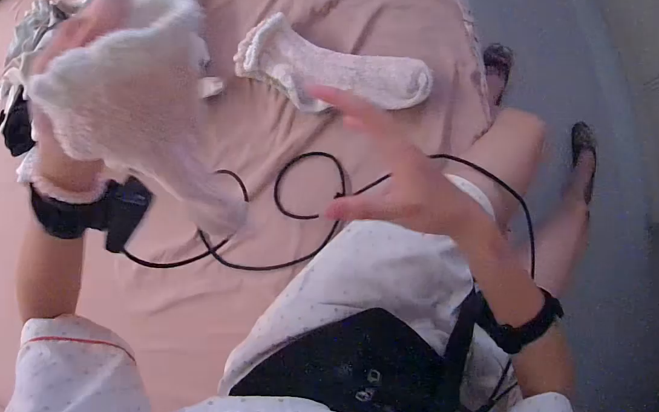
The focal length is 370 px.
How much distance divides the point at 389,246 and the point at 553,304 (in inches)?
7.85

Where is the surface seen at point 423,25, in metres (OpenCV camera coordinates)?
(0.165, -0.279, 0.539)

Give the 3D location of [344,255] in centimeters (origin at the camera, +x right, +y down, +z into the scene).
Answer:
(1.9, 6.0, 45.6)

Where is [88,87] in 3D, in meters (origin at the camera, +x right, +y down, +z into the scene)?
(-0.102, -0.049, 0.129)

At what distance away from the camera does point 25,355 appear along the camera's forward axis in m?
0.221

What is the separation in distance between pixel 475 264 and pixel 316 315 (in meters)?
0.183

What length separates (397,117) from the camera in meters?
0.515

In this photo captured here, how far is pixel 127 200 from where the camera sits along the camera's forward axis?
0.262 meters

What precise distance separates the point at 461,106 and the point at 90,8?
503mm

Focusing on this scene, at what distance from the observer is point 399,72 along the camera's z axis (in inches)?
19.56

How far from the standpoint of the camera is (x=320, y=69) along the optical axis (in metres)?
0.500

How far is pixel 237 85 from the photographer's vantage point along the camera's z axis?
1.763 feet

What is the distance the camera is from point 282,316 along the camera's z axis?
429mm

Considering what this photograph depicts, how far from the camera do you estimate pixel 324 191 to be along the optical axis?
1.709 ft

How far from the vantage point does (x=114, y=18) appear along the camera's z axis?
138mm
